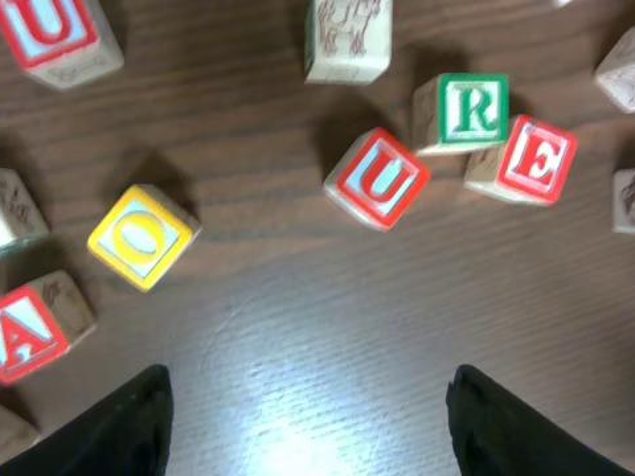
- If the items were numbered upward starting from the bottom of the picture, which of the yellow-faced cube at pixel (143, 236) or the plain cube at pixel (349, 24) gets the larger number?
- the plain cube
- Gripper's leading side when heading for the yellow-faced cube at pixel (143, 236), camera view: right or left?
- left
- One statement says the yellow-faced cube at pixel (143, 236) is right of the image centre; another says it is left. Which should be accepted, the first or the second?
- the second
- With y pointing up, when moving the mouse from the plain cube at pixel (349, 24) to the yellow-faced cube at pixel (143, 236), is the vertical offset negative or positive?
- negative
